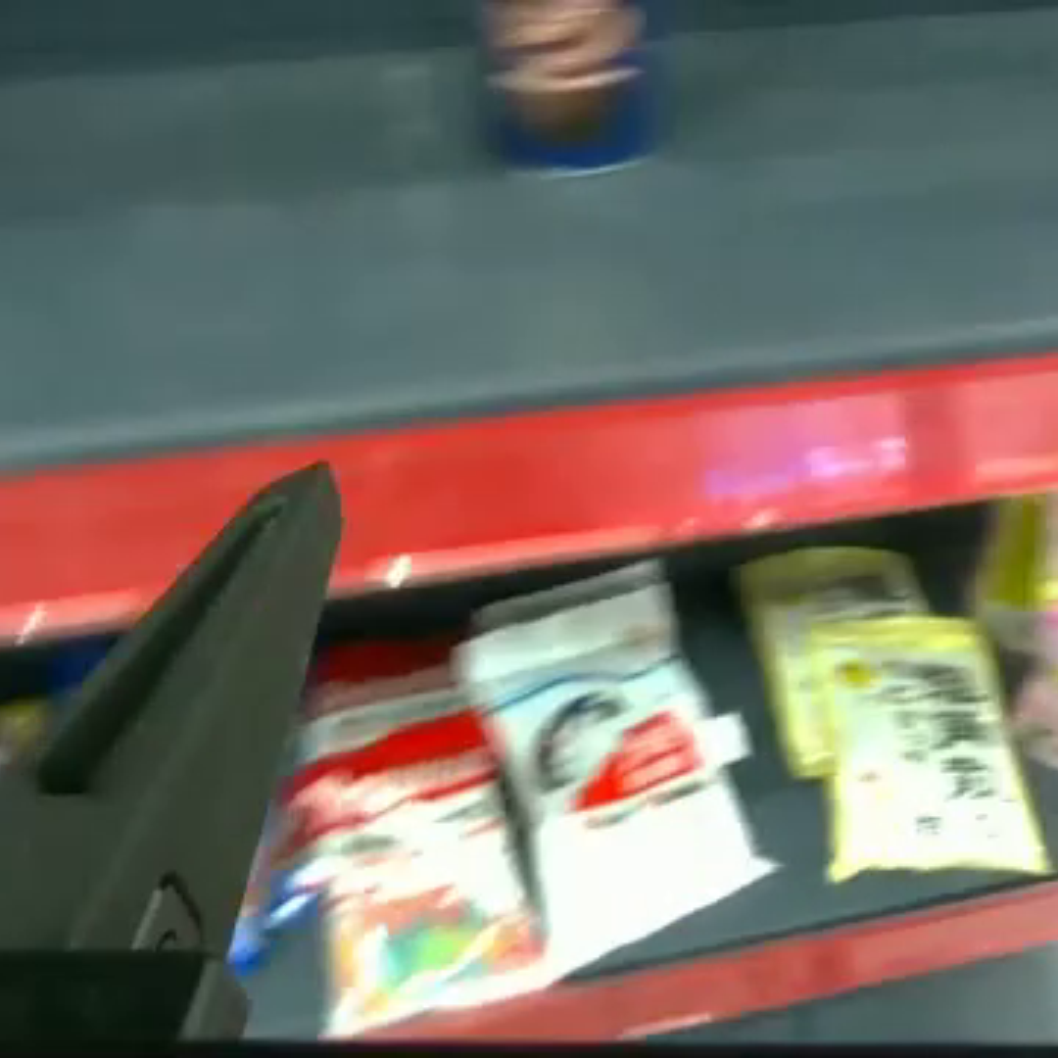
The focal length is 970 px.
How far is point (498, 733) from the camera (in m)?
0.622
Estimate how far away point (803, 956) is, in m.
0.590
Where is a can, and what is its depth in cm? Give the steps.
Pixel: (571, 92)
Edge pixels: (489, 86), (653, 86)
Size in the image = 653 - 489 = 164 px
Real size: about 6.1 cm
Depth = focal length * real size / size in the image = 970 * 6.1 / 164 = 36.1 cm
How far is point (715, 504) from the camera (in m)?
0.272
